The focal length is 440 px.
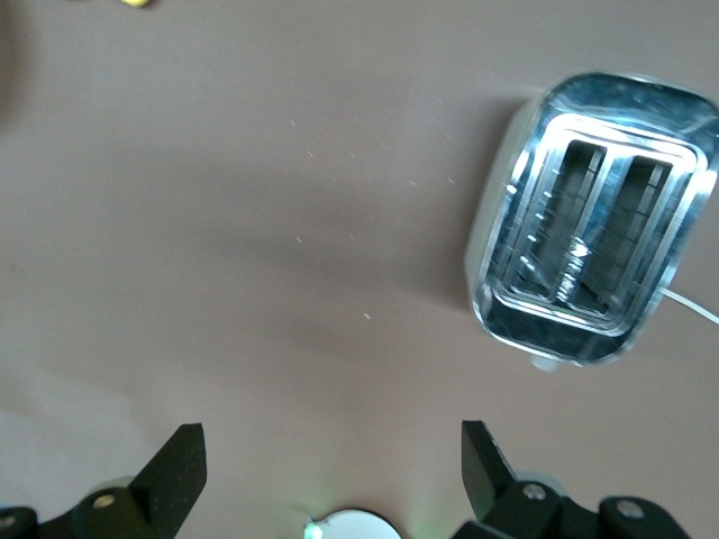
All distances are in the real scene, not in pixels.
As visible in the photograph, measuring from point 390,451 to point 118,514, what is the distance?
2.042 feet

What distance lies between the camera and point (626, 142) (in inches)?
13.49

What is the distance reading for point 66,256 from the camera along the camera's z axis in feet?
2.257

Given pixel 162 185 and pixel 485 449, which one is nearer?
pixel 485 449

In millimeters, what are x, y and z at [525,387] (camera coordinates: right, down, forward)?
(226, 162, 602)

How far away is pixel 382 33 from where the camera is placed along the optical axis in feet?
1.710

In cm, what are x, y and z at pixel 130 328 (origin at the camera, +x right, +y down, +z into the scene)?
(-37.6, 9.3, 70.1)

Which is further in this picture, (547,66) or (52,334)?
(52,334)

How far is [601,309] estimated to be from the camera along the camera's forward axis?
0.390 m

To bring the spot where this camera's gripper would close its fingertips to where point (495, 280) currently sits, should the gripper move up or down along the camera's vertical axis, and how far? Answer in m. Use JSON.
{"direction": "up", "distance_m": 0.052}

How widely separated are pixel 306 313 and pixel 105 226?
339mm

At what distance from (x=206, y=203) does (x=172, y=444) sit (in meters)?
0.536

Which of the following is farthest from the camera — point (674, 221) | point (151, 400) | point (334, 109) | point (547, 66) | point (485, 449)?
point (151, 400)

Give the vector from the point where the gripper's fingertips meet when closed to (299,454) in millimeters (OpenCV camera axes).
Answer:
(-91, 238, 540)

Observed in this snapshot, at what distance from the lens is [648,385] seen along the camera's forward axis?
22.41 inches

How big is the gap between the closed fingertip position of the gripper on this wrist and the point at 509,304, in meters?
0.273

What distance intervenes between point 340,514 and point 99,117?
28.15 inches

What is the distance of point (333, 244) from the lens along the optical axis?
23.65 inches

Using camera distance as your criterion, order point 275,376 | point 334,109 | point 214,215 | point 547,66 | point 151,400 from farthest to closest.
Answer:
point 151,400, point 275,376, point 214,215, point 334,109, point 547,66

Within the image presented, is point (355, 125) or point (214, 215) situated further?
point (214, 215)

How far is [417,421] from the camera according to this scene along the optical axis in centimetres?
64.8

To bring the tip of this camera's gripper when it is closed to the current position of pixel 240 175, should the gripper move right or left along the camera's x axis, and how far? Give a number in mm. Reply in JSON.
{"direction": "left", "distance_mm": 157}

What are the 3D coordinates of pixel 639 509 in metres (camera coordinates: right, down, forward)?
(0.060, 0.051, 0.093)

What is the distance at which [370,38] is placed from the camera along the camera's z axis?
525 mm

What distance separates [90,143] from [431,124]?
0.492m

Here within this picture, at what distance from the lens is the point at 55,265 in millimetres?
697

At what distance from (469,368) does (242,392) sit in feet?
1.170
